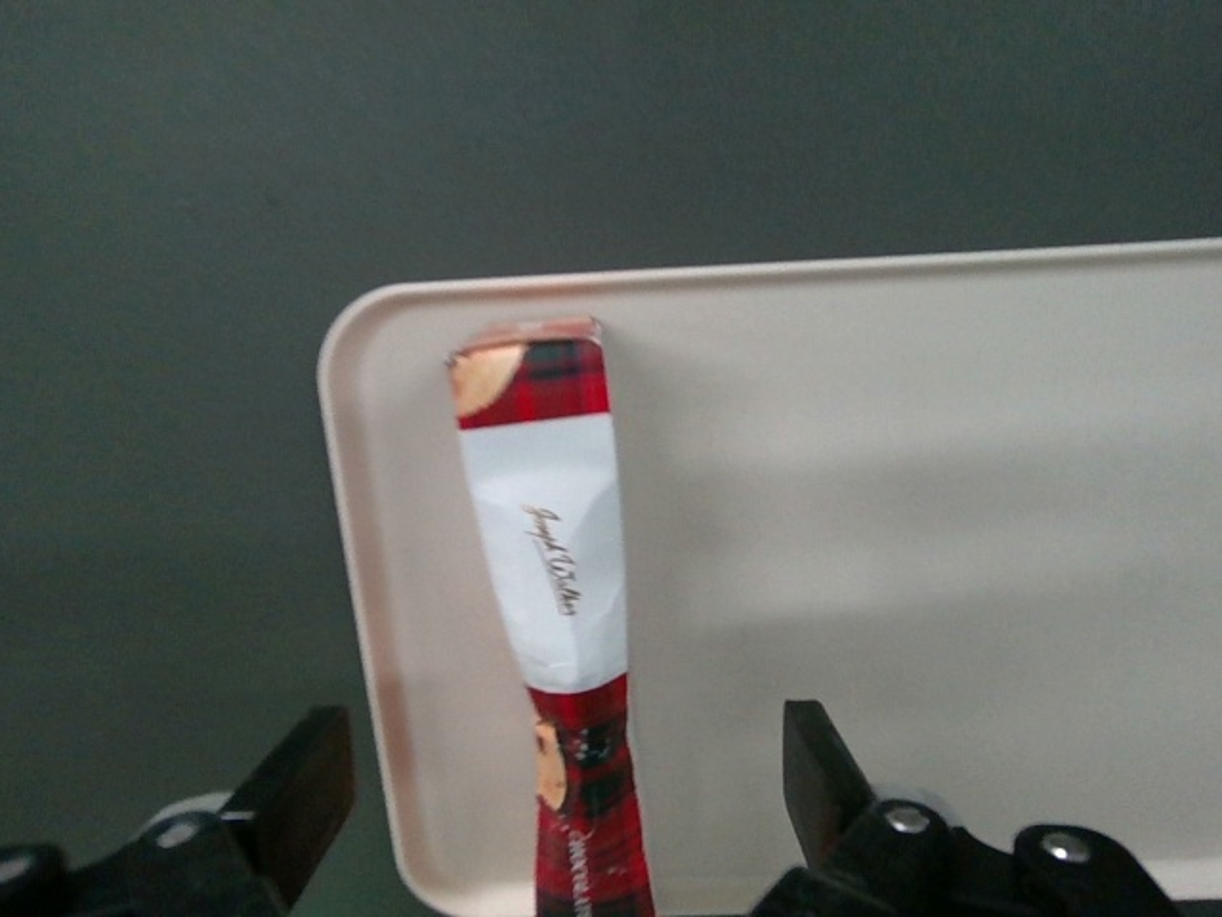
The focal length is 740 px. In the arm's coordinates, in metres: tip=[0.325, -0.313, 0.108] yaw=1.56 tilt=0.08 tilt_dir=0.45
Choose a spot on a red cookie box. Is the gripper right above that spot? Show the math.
Red cookie box: pixel (566, 633)
Spot straight below the gripper: (566, 628)
Gap right in the image ≈ 0.000 m
Gap up in the image ≈ -0.002 m
Image right, in the arm's axes = (cos(yaw), sin(yaw)) = (cos(1.56), sin(1.56)) = (0.011, 1.000)
Image up, in the arm's axes = (-sin(yaw), cos(yaw)) = (-1.000, 0.011)
Move = gap right × image right + gap up × image up = 0.000 × (0.011, 1.000) + (-0.002) × (-1.000, 0.011) = (0.002, 0.000) m
New position = tip + move = (0.325, -0.313) + (0.002, 0.000) = (0.327, -0.313) m
Length of the move = √(0.002² + 0.000²) = 0.002 m
Lined up (within 0.02 m)? 0.002 < 0.02, so yes
